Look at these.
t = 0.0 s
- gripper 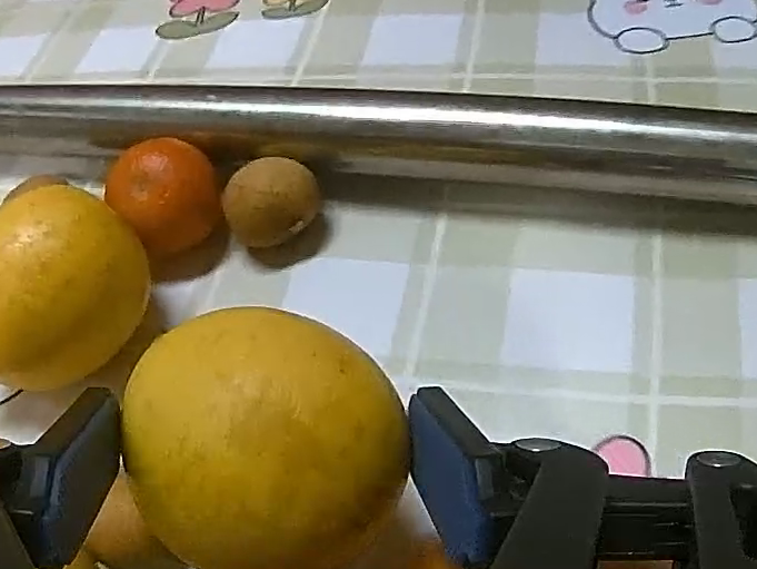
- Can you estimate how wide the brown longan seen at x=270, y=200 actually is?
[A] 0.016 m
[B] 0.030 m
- B
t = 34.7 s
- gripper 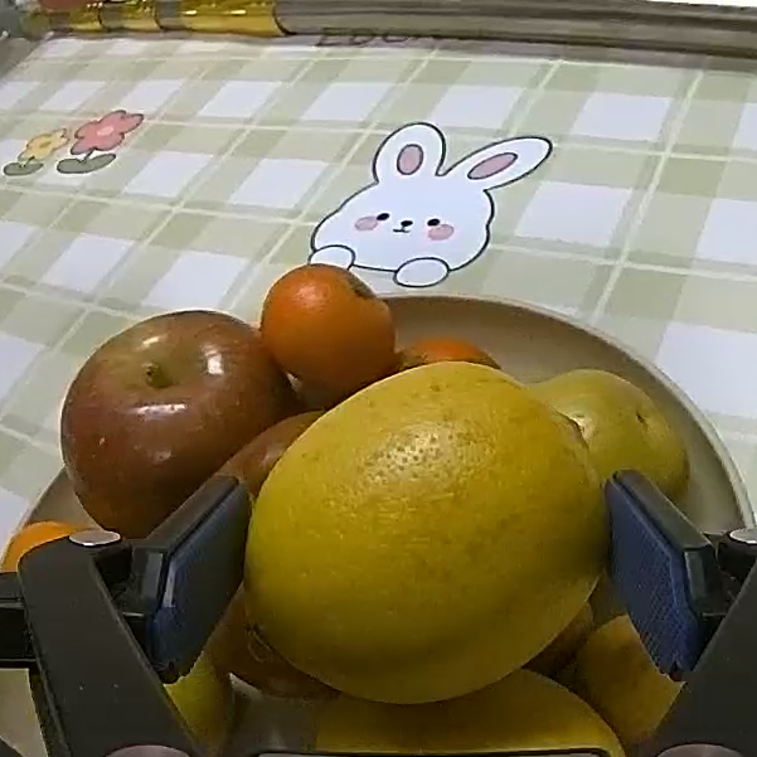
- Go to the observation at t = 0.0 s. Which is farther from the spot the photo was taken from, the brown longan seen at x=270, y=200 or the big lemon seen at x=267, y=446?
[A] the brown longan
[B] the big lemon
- A
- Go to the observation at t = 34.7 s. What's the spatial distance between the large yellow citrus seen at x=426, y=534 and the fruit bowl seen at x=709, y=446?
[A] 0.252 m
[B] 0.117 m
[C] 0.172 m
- B
